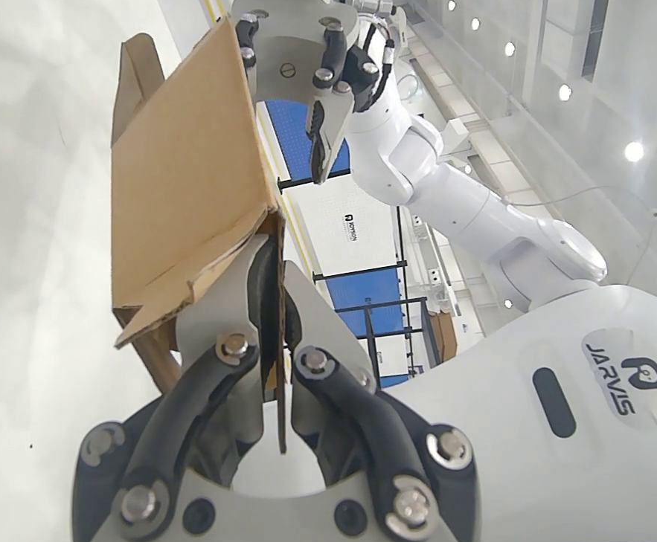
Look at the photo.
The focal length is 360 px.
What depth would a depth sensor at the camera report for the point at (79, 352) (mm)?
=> About 268 millimetres.
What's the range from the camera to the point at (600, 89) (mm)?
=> Approximately 4048 millimetres.
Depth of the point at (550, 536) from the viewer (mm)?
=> About 341 millimetres from the camera.
